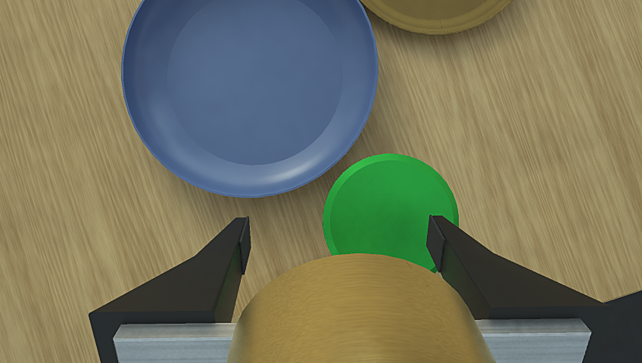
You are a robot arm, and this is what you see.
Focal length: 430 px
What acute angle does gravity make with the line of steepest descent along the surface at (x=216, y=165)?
68 degrees.
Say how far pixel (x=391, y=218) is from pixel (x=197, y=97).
197 millimetres.
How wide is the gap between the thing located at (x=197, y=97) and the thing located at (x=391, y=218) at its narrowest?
10 millimetres.
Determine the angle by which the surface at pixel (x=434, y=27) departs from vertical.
68 degrees.
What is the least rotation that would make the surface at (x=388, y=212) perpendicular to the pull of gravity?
0 degrees.
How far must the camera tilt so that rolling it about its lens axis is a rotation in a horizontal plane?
2 degrees.
